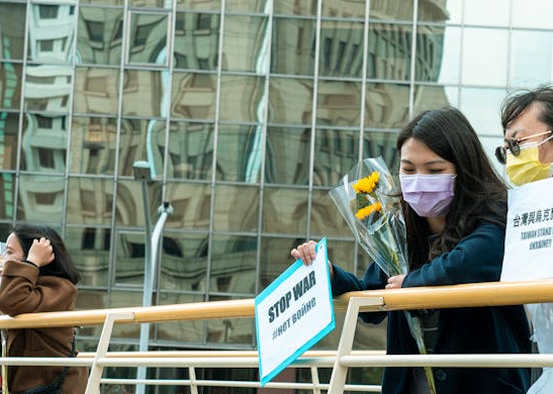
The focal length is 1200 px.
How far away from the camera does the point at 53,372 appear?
5.59m

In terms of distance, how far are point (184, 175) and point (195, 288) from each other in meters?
2.85

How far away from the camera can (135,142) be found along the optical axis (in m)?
30.3

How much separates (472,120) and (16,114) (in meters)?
11.5

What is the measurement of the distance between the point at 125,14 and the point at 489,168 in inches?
1083

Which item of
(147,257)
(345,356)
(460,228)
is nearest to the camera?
(345,356)

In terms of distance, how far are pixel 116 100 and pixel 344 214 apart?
26864mm

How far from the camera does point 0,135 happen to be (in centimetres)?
3052

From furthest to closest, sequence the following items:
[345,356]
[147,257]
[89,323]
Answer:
[147,257] > [89,323] > [345,356]

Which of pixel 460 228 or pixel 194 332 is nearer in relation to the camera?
pixel 460 228

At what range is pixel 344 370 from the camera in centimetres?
314

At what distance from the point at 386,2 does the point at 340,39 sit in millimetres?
1558

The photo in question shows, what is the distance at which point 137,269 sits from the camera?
30.1m

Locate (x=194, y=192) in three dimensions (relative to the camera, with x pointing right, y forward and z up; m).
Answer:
(-2.05, 30.08, 0.11)

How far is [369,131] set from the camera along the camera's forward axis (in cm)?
3030

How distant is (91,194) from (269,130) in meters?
4.75

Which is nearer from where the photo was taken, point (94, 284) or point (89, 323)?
point (89, 323)

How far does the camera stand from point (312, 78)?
30.2 meters

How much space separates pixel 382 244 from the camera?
12.6 feet

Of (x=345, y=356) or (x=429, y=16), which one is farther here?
(x=429, y=16)

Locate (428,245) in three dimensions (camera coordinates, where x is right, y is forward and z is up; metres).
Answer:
(0.49, 3.88, -0.16)

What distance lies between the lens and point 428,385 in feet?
11.8

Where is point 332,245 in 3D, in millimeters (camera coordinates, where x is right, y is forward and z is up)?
(1377, 29696, -1214)
